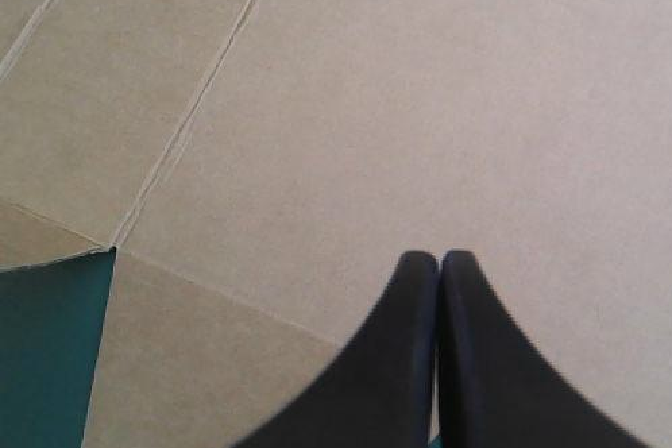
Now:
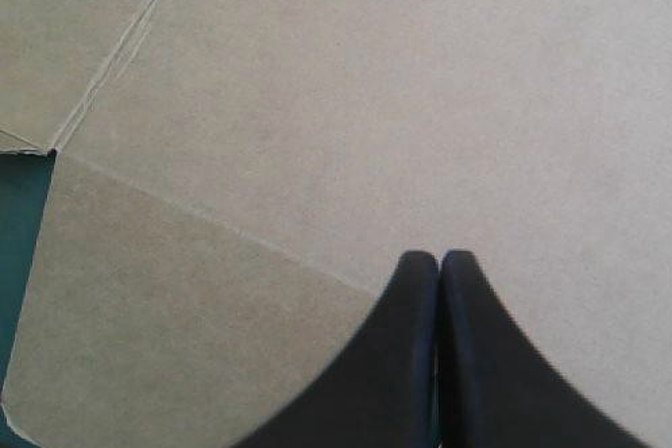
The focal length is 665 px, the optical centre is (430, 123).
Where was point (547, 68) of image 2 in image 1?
[529, 163]
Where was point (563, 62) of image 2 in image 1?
[543, 158]
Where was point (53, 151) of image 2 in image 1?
[113, 248]
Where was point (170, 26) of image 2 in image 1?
[208, 134]
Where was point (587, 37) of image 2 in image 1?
[564, 134]
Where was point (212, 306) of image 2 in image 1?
[251, 379]
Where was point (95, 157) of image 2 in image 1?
[148, 252]
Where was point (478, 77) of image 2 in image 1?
[471, 173]
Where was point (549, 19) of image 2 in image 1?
[531, 119]
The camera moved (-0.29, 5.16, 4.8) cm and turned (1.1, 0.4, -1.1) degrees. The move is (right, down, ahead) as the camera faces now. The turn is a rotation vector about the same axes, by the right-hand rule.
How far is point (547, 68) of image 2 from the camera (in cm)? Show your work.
Same point in image 1: (529, 163)
Lens distortion: small
With the camera's turn undone = (529, 163) rotated by (-1.1, -0.4, 1.1) degrees = (523, 178)
Disparity in y = 178 − 68 = 110 px
Pixels from centre = 178 − 123 = 55 px
Depth = (focal length × move down − pixels from centre × move ahead) / disparity = (665 × 5.16 − 55 × 4.8) / 110 = (3431.4 − 264) / 110 = 3167.4 / 110 = 28.8 cm
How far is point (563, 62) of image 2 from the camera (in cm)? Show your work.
Same point in image 1: (543, 158)
Lens distortion: small
With the camera's turn undone = (543, 158) rotated by (-1.1, -0.4, 1.1) degrees = (538, 173)
Disparity in y = 173 − 62 = 111 px
Pixels from centre = 173 − 123 = 50 px
Depth = (focal length × move down − pixels from centre × move ahead) / disparity = (665 × 5.16 − 50 × 4.8) / 111 = (3431.4 − 240) / 111 = 3191.4 / 111 = 28.8 cm
